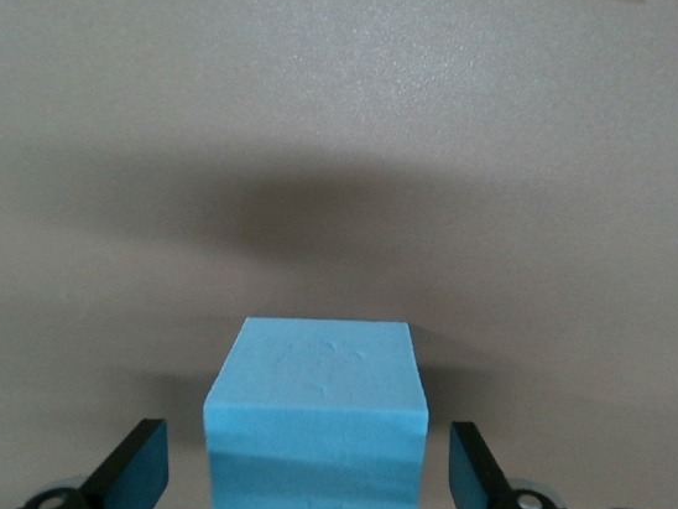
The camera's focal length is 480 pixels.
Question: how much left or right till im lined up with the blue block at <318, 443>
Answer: 0.5 cm to the right.

